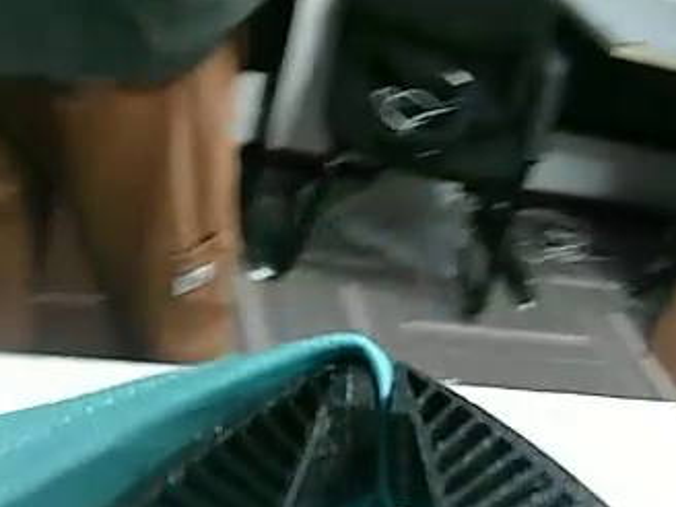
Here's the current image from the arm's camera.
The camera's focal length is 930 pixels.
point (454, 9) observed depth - 163.1 centimetres
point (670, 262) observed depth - 212.4 centimetres
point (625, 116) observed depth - 209.2 centimetres
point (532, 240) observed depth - 215.8 centimetres
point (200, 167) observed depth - 84.9 centimetres
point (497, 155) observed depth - 169.3 centimetres
